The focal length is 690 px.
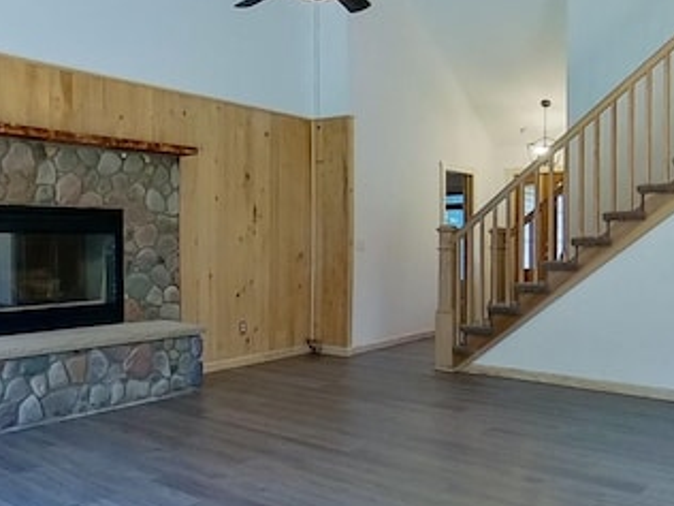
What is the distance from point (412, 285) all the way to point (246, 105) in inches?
116

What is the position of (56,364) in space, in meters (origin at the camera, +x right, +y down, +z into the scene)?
(-1.74, 0.69, 4.08)

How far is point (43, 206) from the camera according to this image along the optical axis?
4455 millimetres

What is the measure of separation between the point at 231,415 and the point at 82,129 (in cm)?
226

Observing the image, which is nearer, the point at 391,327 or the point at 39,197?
the point at 39,197

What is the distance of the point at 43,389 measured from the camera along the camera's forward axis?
4.01 meters

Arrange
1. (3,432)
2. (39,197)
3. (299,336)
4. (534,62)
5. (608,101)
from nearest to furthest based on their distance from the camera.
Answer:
(3,432) < (39,197) < (608,101) < (299,336) < (534,62)

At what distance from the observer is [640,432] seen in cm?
423

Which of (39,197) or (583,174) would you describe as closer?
(39,197)

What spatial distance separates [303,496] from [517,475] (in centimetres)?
105

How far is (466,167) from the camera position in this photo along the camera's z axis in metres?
8.91

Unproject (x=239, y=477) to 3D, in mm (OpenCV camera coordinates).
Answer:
(-467, 1055, 3229)

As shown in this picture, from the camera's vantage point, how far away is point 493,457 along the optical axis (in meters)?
3.65

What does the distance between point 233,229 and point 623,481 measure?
3.70 metres

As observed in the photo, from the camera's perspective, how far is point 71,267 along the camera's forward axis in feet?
15.4

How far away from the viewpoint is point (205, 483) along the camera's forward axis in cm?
313

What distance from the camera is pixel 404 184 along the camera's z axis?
7.63 metres

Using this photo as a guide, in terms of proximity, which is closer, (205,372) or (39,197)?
(39,197)

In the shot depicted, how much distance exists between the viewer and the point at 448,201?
8880 millimetres

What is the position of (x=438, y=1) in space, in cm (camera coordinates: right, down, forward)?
(103, -264, 733)

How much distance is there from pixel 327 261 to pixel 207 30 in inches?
98.0

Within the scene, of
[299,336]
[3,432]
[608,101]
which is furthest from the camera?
[299,336]

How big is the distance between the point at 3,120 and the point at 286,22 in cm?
315
